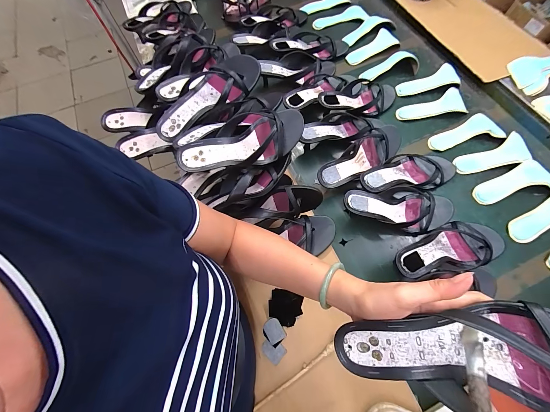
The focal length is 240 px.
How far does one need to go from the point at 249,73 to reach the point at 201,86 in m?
0.104

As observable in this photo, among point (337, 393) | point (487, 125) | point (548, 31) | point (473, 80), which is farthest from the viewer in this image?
point (548, 31)

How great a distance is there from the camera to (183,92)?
496 millimetres

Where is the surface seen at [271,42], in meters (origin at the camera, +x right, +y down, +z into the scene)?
(-0.009, -0.469, 0.703)

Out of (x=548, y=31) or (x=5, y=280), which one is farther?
(x=548, y=31)

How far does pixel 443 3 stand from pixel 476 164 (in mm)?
641

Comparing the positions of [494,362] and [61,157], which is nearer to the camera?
[61,157]

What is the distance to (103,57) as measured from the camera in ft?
6.668

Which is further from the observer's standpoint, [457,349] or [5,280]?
[457,349]

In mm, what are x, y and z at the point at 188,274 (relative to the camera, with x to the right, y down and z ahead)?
(-83, 66, 235)

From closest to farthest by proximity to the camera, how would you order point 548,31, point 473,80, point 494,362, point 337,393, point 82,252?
point 82,252 < point 494,362 < point 337,393 < point 473,80 < point 548,31

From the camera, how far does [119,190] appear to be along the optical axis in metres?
0.195

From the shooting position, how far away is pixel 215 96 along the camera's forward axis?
51.3 centimetres

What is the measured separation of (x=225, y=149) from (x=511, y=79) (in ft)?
2.632

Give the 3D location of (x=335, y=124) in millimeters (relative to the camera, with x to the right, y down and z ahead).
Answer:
(155, -208, 626)

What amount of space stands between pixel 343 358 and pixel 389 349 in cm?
5.0

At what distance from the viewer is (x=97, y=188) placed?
0.611 feet

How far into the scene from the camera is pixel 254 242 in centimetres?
35.3

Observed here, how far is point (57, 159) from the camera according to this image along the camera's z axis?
17.3 centimetres

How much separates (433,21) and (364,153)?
66.2 cm

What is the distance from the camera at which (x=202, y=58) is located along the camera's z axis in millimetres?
574

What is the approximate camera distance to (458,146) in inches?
23.73

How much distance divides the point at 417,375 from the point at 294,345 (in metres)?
0.238
